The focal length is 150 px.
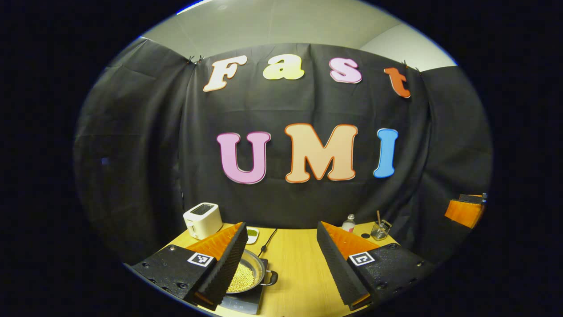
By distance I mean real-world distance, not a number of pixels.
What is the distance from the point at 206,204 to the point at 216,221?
0.123 metres

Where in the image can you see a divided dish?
(252, 235)

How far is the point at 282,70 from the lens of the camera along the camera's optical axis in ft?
2.113

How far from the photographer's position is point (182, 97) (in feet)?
2.266

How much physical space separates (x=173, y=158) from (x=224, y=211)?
0.487 meters

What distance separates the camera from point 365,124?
0.615m

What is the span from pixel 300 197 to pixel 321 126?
406 mm

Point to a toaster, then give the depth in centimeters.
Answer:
(201, 220), 52.2 centimeters

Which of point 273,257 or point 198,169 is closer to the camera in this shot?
point 273,257

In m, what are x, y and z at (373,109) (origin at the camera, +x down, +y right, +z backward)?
(-0.298, 0.490, -0.600)

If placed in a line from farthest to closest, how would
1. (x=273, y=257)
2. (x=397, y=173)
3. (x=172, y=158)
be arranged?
(x=172, y=158) → (x=397, y=173) → (x=273, y=257)

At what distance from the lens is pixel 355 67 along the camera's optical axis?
1.963ft

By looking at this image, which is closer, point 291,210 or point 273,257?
point 273,257

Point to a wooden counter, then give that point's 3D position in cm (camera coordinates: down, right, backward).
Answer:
(295, 266), at (48.1, 5.3, -40.6)

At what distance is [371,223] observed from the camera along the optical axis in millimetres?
657

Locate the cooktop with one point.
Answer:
(241,302)

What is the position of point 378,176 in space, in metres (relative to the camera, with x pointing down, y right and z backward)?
(0.100, 0.501, -0.605)

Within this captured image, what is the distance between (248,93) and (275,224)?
812 mm

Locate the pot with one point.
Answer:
(251,275)

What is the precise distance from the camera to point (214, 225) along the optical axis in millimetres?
608

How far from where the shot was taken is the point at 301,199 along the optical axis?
2.214 feet

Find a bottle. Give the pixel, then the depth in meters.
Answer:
[348, 223], 0.505 meters

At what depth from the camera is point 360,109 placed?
616mm
